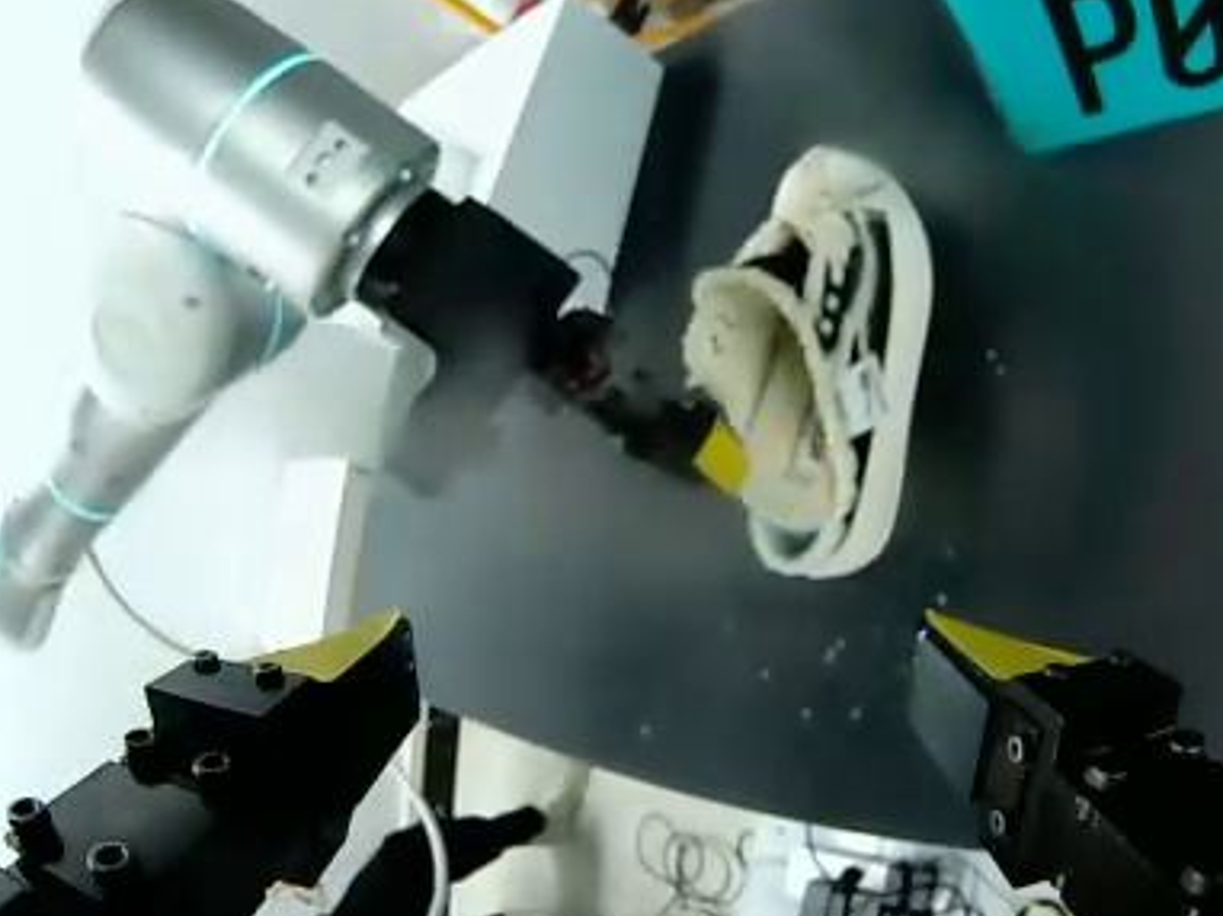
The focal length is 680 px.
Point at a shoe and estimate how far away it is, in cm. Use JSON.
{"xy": [811, 328], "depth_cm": 32.6}
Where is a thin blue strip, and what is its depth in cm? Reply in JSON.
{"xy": [286, 65], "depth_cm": 22.7}
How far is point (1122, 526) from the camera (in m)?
0.27
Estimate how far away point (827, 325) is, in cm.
33.7
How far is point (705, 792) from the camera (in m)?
0.38
